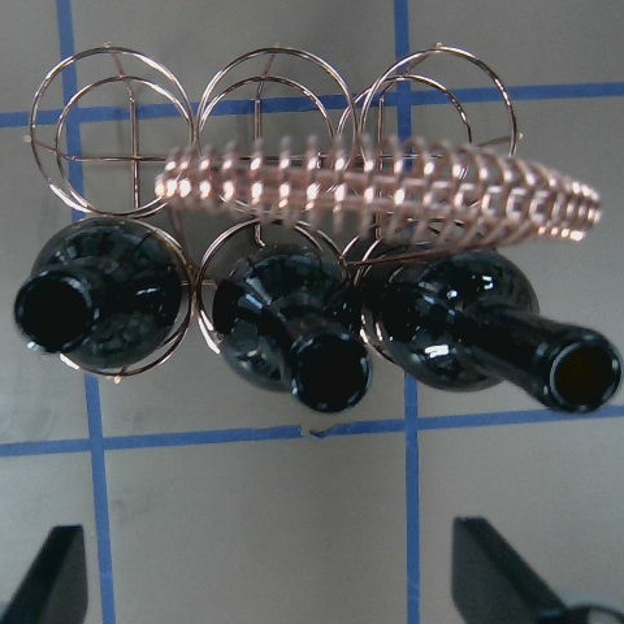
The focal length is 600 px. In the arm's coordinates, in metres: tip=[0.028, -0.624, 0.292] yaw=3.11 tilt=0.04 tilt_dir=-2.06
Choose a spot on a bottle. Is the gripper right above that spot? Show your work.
Bottle: at (100, 299)
Going straight down, the gripper lands at: (230, 370)
Gap right in the picture: about -0.048 m
Gap up in the picture: about 0.063 m
Picture right, in the arm's axes = (cos(yaw), sin(yaw)) = (cos(3.11), sin(3.11)) = (-1.000, 0.032)
Picture up, in the arm's axes = (-sin(yaw), cos(yaw)) = (-0.032, -1.000)
Move = gap right * picture right + gap up * picture up = -0.048 * (-1.000, 0.032) + 0.063 * (-0.032, -1.000) = (0.046, -0.065) m
New position = tip + move = (0.028, -0.624) + (0.046, -0.065) = (0.074, -0.689) m
Distance to move = sqrt(0.046^2 + (-0.065)^2) = 0.080 m
Lined up (within 0.02 m)? 0.080 >= 0.02, so no
